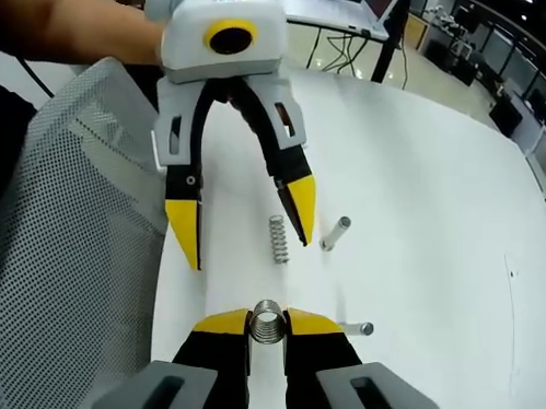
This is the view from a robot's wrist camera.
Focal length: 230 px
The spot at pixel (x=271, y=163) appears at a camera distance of 15.4 centimeters.
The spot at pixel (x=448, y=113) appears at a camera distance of 47.9 centimeters.
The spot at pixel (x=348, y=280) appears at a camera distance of 23.1 centimeters.
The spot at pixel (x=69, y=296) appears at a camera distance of 13.5 centimeters.
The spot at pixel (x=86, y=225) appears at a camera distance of 17.1 centimeters.
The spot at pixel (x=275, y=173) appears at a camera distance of 15.4 centimeters.
